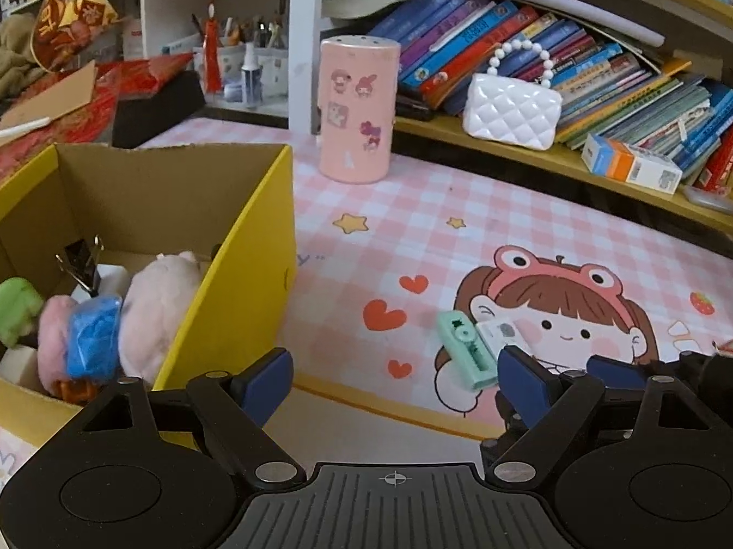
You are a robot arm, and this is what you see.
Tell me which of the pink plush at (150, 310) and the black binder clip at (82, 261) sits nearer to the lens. Looks like the pink plush.
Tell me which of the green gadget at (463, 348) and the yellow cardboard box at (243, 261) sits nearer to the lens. Looks like the yellow cardboard box.
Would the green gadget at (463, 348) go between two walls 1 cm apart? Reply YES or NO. NO.
